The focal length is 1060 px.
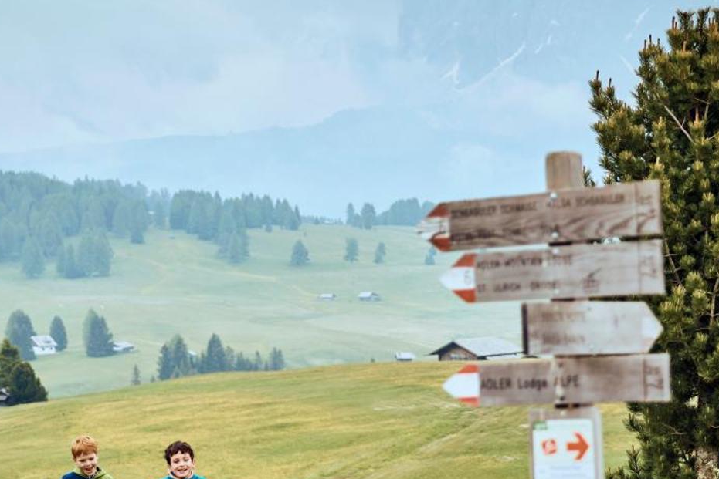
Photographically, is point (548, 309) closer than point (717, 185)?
Yes

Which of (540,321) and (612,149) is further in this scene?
(612,149)

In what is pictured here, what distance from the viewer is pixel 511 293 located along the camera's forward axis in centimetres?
569

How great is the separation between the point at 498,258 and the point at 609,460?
52804 millimetres

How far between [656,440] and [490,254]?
10.9 metres

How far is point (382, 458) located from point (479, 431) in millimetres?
6469

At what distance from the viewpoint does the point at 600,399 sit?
5518mm

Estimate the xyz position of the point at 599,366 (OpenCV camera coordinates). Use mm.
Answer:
(1248, 670, 5544)

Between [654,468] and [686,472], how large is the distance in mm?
492

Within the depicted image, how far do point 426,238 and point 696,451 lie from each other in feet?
34.5

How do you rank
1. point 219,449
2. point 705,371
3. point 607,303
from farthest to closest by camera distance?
point 219,449, point 705,371, point 607,303

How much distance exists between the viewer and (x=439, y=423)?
7449 centimetres

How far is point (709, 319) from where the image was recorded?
1517cm

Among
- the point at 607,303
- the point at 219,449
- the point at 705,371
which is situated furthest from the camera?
the point at 219,449

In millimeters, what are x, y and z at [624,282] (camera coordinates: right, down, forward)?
(1370, 232, 5564)

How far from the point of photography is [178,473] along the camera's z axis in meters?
10.4

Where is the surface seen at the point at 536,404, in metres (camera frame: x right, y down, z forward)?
(0.91, 0.86, 5.45)

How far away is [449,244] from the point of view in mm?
5790

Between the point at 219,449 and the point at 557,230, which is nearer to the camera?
the point at 557,230

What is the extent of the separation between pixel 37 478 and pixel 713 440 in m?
62.2

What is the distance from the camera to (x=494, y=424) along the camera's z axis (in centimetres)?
6771

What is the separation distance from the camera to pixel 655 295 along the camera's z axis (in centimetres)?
1596

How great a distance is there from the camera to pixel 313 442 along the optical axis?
75.3 metres
